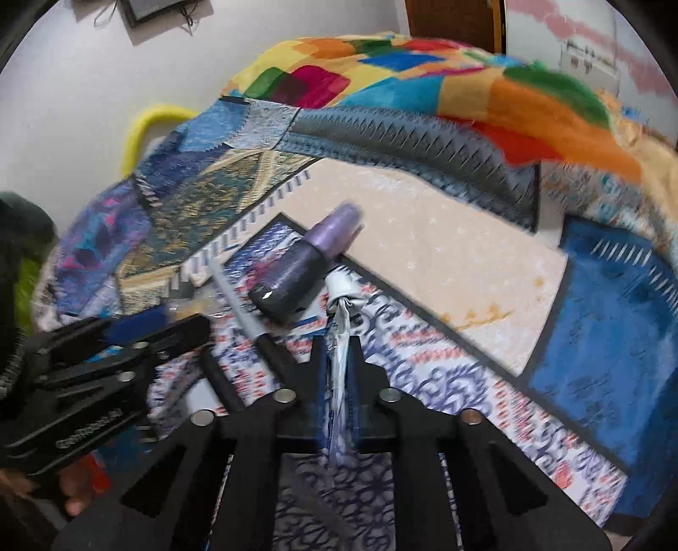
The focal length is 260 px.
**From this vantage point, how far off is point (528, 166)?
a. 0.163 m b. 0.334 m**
a. 0.163 m

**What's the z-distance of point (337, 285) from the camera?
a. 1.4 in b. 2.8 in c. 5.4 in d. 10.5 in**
c. 5.4 in

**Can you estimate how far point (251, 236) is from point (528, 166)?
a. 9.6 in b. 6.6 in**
a. 9.6 in

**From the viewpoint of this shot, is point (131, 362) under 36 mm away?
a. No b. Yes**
a. No

